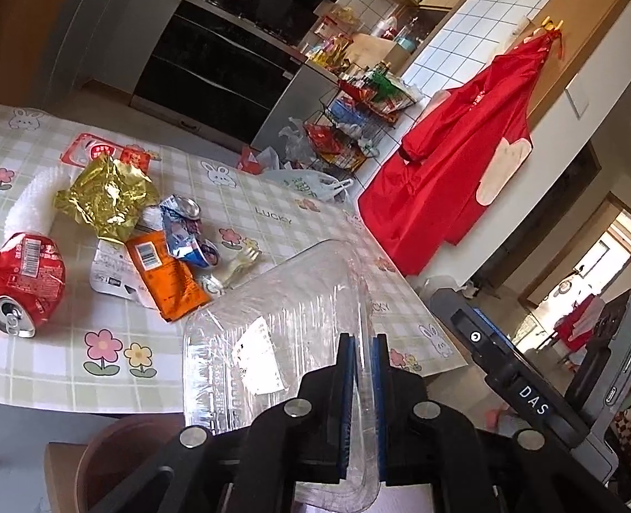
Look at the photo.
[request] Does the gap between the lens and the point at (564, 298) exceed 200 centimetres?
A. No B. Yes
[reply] B
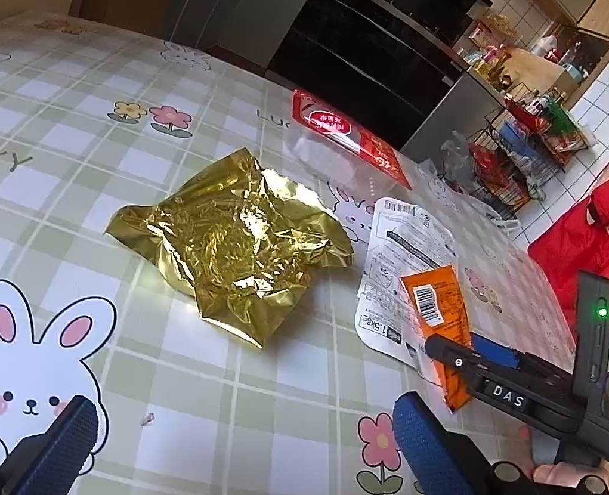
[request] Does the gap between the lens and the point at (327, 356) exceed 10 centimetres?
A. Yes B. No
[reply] A
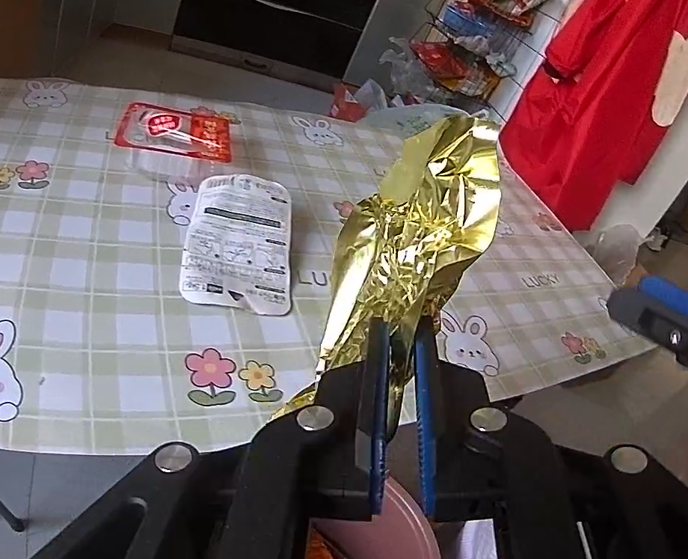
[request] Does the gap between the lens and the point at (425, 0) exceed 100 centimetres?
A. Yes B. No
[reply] A
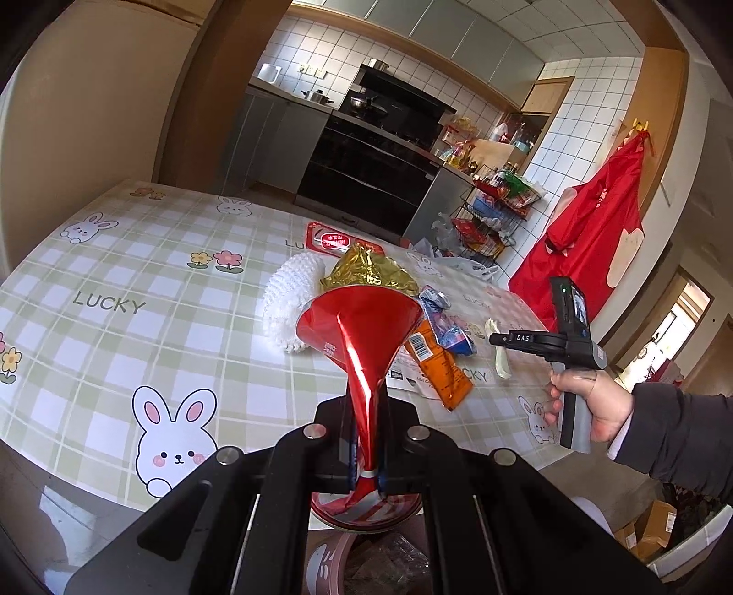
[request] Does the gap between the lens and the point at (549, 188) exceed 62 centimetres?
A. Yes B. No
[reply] A
